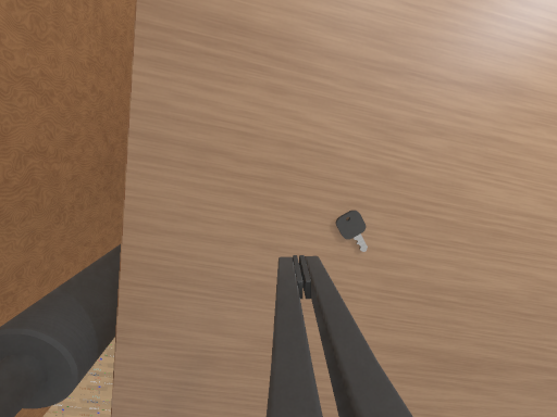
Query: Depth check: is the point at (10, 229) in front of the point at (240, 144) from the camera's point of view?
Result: No.
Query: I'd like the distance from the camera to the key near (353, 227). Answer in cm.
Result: It's 23.0 cm away.
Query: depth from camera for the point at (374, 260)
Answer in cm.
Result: Roughly 24.3 cm.
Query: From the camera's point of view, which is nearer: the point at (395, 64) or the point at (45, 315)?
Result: the point at (395, 64)
